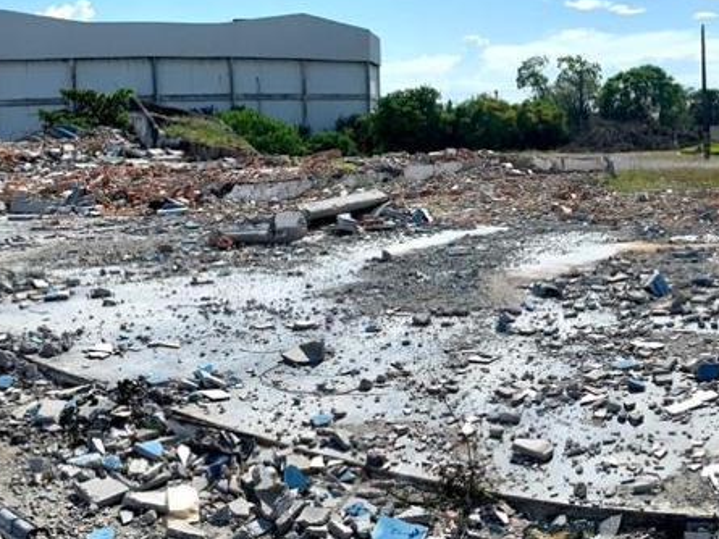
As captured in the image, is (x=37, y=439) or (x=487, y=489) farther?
(x=37, y=439)

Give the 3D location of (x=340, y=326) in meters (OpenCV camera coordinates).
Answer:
(-0.12, 0.33, 6.86)

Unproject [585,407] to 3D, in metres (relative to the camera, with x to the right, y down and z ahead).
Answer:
(0.96, 0.59, 5.12)

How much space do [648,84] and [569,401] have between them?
164ft

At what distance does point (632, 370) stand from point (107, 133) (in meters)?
25.4

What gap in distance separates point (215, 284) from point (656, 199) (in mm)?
6628

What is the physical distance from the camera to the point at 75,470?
479 cm

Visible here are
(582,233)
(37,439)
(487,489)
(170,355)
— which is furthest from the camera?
(582,233)

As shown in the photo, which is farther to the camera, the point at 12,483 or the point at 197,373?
the point at 197,373

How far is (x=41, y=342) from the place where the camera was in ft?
21.6

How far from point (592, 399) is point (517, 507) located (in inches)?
40.0

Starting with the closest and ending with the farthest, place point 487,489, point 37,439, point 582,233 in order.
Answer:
point 487,489 < point 37,439 < point 582,233

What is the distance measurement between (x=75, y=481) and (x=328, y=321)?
99.9 inches

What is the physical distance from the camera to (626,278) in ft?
25.5

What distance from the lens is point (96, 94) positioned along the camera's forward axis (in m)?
33.0

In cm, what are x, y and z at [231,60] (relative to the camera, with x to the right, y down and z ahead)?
(-441, -721, 4038)

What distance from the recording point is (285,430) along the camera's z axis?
511 centimetres

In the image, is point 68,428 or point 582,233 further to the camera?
point 582,233

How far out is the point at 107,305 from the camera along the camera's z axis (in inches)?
309

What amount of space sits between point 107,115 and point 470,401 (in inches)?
1118

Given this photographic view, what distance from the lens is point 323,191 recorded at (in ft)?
51.8

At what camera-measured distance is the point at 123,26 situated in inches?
1514

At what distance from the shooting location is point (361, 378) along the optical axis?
577cm
